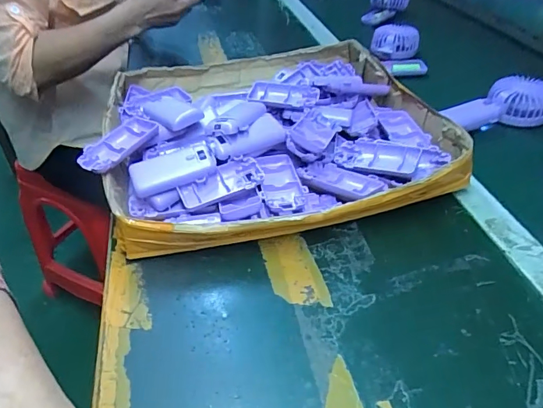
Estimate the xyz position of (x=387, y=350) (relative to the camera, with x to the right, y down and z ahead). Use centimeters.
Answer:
(9.7, 12.2, 36.1)

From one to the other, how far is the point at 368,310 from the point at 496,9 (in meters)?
1.410

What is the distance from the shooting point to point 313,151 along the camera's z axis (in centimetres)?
51.4

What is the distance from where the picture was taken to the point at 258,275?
1.397 ft

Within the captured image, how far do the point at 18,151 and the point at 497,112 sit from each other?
94.9cm

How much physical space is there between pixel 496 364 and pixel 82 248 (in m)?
1.424

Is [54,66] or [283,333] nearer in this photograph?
[283,333]

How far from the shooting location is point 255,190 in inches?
18.41

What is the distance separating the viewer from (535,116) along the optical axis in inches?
25.65

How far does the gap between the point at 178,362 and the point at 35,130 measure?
725 mm

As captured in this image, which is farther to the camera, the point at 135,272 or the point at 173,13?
the point at 173,13

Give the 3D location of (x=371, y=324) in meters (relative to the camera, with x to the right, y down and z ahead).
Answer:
(0.087, 0.107, 0.380)

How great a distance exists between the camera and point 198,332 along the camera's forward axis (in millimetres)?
371

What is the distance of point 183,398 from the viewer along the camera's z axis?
324 millimetres

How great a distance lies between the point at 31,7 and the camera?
66.4 centimetres

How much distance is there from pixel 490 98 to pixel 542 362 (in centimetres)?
43.3

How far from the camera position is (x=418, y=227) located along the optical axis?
481 millimetres

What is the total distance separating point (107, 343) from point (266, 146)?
0.922ft

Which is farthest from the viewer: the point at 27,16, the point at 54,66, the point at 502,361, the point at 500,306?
the point at 54,66

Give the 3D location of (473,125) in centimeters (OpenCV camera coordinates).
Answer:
(30.0, -11.7, 65.0)

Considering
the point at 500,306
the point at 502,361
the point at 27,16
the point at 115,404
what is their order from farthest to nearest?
the point at 27,16 > the point at 500,306 > the point at 502,361 > the point at 115,404

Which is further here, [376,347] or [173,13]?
[173,13]

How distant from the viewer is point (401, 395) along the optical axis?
33.2 cm
